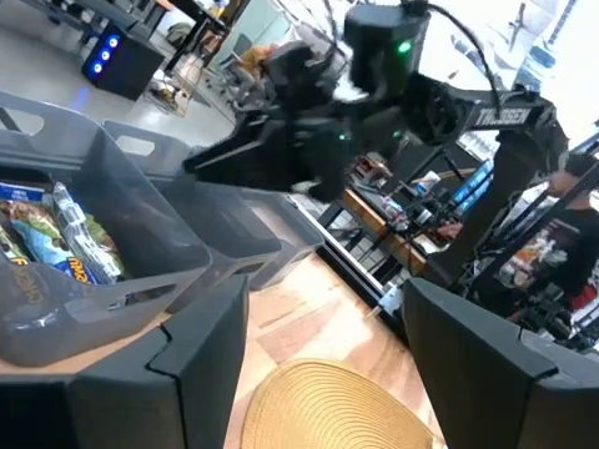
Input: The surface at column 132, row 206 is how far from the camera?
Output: ~14.0 inches.
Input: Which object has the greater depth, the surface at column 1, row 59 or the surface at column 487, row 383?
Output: The surface at column 1, row 59.
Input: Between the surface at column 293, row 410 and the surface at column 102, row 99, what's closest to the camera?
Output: The surface at column 293, row 410.
